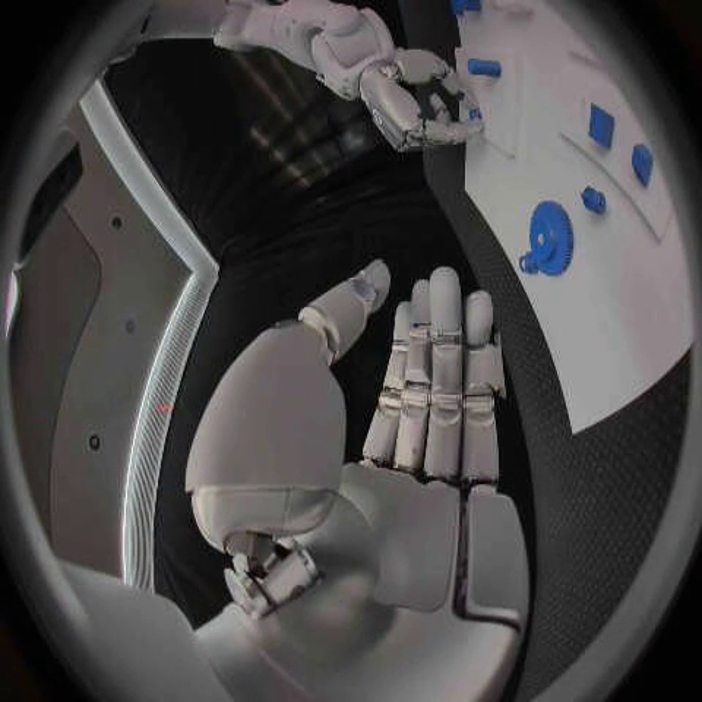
[request] Which one is closer to the lens, the surface at 372,230 or the surface at 492,259, in this image?
[reply] the surface at 492,259
[request] What's the camera's distance to the surface at 209,236? (Unit: mm)
[reply] about 1383 mm
[request] Need to know the nearer one: the surface at 297,230 or the surface at 474,204.
[reply] the surface at 474,204
[request] Estimate the distance from the camera to the surface at 212,261. (Unit: mm)
[reply] about 1545 mm
[request] So how far away from us is the surface at 310,138 in this picture? (Unit: mm)
[reply] about 871 mm
[request] The surface at 492,259 from the surface at 372,230, distance? (Unit: mm)
[reply] about 881 mm
[request] how far between the surface at 474,204 and the surface at 297,230
(Unit: mm)
[reply] about 1283 mm
[request] If you measured straight from the surface at 209,236 to the surface at 310,138 with a ruler, what would you get? (Unit: mm)
[reply] about 1156 mm
